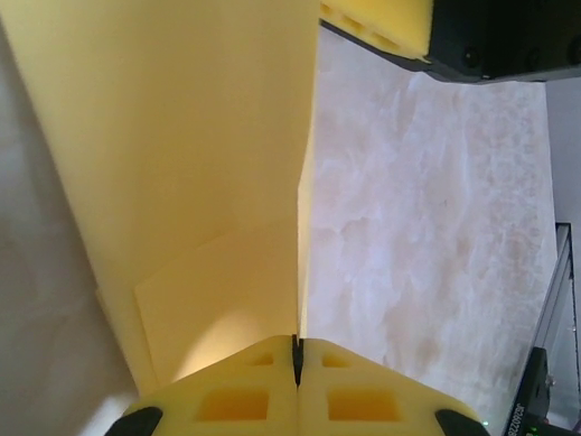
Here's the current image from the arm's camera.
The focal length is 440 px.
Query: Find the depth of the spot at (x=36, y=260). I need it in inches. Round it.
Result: 3 in
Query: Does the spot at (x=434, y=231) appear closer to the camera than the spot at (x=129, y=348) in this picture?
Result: No
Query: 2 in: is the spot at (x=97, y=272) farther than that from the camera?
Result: Yes
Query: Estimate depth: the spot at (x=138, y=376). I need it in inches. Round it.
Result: 4 in
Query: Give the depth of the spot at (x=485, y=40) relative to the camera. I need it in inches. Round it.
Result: 5 in
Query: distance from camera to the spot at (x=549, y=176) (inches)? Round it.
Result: 18 in
